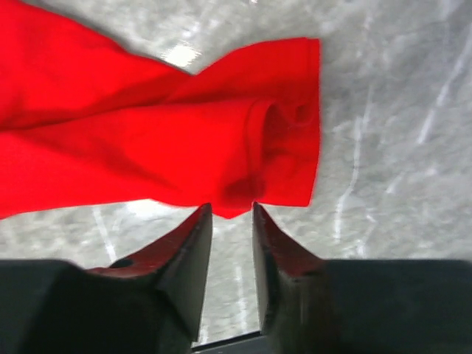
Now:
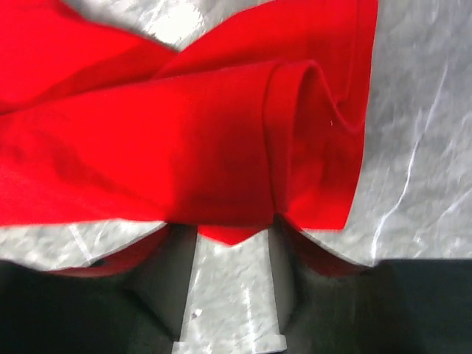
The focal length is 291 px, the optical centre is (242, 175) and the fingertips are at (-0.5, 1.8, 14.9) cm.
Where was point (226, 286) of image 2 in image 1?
[222, 263]
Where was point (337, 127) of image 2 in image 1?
[298, 130]
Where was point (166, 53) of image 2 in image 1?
[182, 75]
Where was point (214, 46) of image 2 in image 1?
[215, 77]
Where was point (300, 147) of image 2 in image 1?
[273, 145]
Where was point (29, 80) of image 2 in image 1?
[84, 93]
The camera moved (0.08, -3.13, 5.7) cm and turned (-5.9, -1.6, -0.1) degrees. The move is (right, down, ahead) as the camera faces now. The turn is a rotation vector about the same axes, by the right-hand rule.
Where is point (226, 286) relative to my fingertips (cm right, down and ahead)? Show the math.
Same point in image 1: (222, 263)
Lens distortion: small
Without the rotation = (222, 263) rotated by (5.9, 1.6, 0.1) degrees = (230, 231)
Parallax in y = 231 - 286 = -55 px
Pixels from centre = 231 - 175 = 56 px
Depth = (focal length × move down - pixels from centre × move ahead) / parallax = (291 × (-3.13) - 56 × 5.7) / (-55) = (-910.83 - 319.2) / (-55) = -1230.03 / (-55) = 22.4 cm
Right of the camera = (x - centre x) × depth / focal length = (226 - 242) × 22.4 / 291 = -1.2 cm
Down from the camera = (y - centre y) × depth / focal length = (286 - 175) × 22.4 / 291 = 8.5 cm
From the fingertips = (right, down, depth) - fingertips = (-1.2, 8.5, 22.4) - (-0.5, 1.8, 14.9) = (-0.7, 6.7, 7.5) cm
If I closed now, would that point be between the fingertips? no
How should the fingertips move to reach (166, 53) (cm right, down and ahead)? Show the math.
Same point in image 1: (182, 75)
Lens distortion: small
Without the rotation = (182, 75) rotated by (5.9, 1.6, 0.1) degrees = (188, 41)
Parallax in x = 188 - 166 = 22 px
Pixels from centre = 188 - 242 = -54 px
Depth = (focal length × move right - pixels from centre × move ahead) / parallax = (291 × 0.08 - (-54) × 5.7) / 22 = (23.28 - (-307.8)) / 22 = 331.08 / 22 = 15.0 cm
Right of the camera = (x - centre x) × depth / focal length = (166 - 242) × 15.0 / 291 = -3.9 cm
Down from the camera = (y - centre y) × depth / focal length = (53 - 175) × 15.0 / 291 = -6.3 cm
From the fingertips = (right, down, depth) - fingertips = (-3.9, -6.3, 15.0) - (-0.5, 1.8, 14.9) = (-3.4, -8.1, 0.1) cm
If I closed now, would that point be between the fingertips? no
